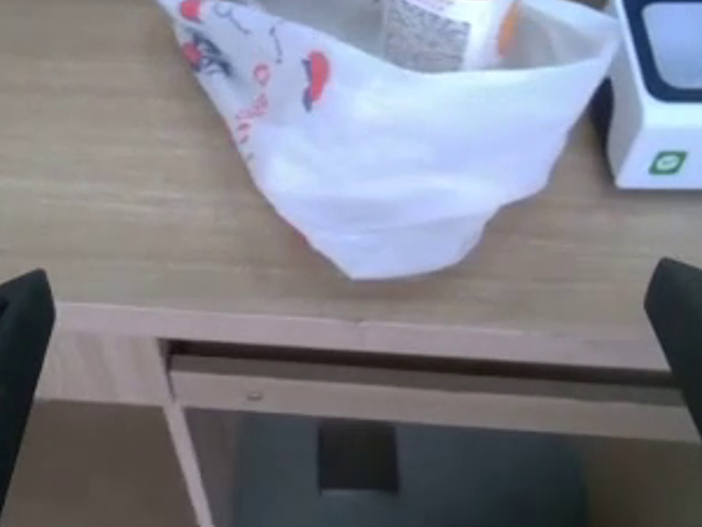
Does the spot at pixel (483, 143) lie beyond 23 centimeters of the camera?

yes

quick q: the shopping bag at (392, 169) under 24 centimeters from the cam?

no

depth from camera for the spot at pixel (418, 406)
(Unit: cm) Round it. Reply in plain English.

The camera is 50 centimeters from the spot at pixel (418, 406).

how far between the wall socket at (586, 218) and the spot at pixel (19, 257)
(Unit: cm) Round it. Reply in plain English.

I'd need a view that shows the wall socket, and this one doesn't.

